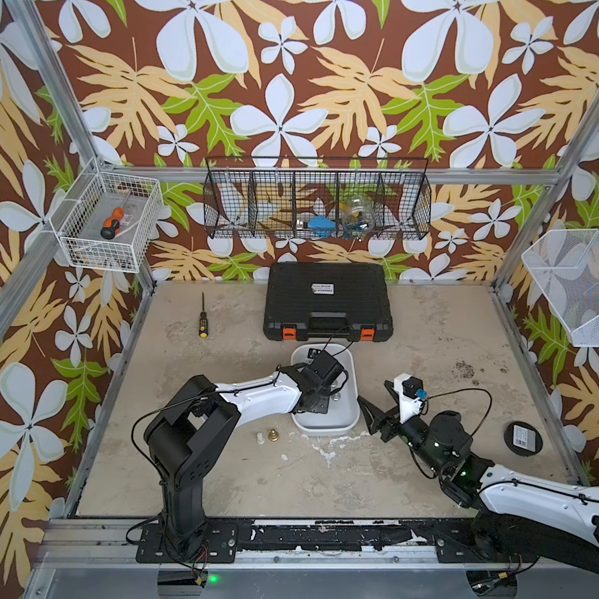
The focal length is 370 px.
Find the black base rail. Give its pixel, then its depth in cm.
(451, 540), 72.7 cm
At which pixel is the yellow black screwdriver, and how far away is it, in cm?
(203, 319), 111.2 cm
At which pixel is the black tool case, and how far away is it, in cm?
(313, 300), 110.4 cm
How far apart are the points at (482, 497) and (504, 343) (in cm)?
61.2
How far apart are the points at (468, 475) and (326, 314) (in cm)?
55.3
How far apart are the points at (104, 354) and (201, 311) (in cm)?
29.3
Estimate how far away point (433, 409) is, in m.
0.95
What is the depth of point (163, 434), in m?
0.51
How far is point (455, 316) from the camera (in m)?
1.15
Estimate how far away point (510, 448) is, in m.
0.88
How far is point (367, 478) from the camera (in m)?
0.84
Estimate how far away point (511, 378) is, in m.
1.02
